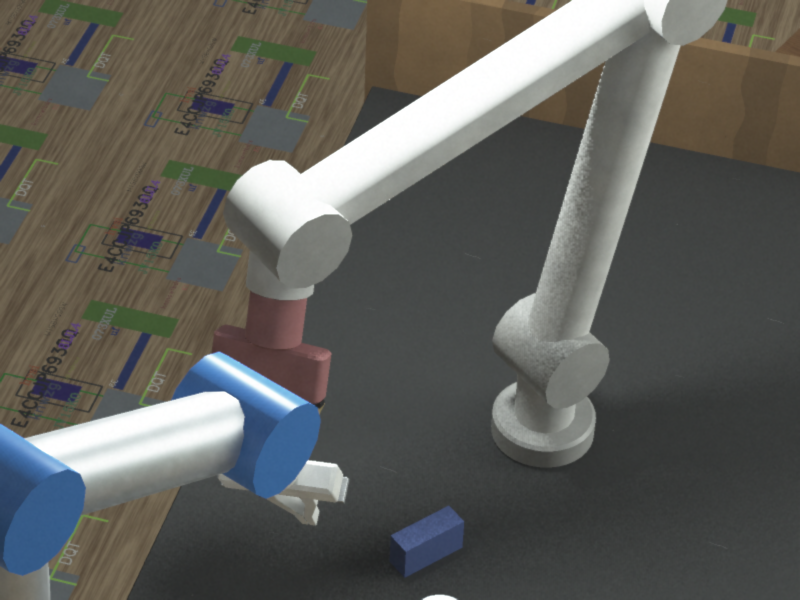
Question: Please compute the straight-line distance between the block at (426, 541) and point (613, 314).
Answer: Approximately 0.49 meters.

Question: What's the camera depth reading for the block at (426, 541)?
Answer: That's 2.79 meters.

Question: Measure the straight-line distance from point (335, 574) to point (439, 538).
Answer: Approximately 0.12 meters.

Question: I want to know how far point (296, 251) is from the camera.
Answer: It's 2.54 meters away.

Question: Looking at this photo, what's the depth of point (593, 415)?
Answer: It's roughly 2.96 meters from the lens.

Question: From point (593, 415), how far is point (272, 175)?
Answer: I get 0.59 meters.

